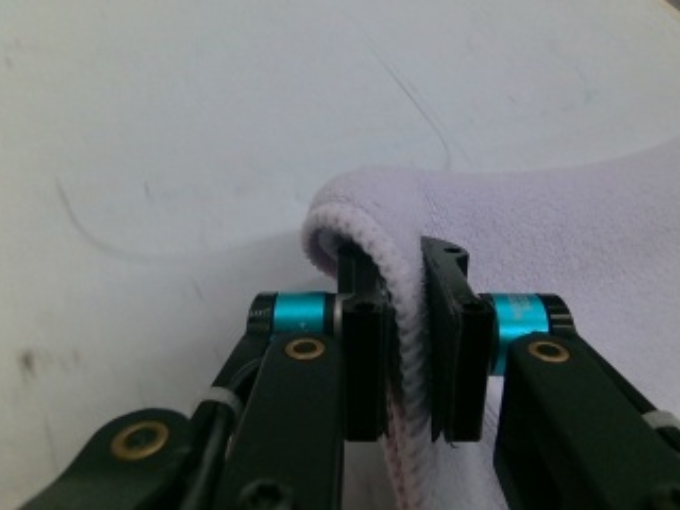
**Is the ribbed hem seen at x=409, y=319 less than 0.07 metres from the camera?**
No.

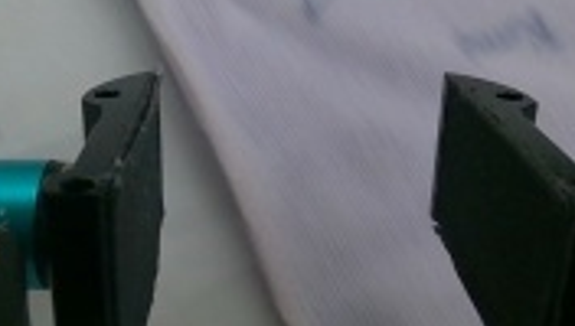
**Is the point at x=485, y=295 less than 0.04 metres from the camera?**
No.

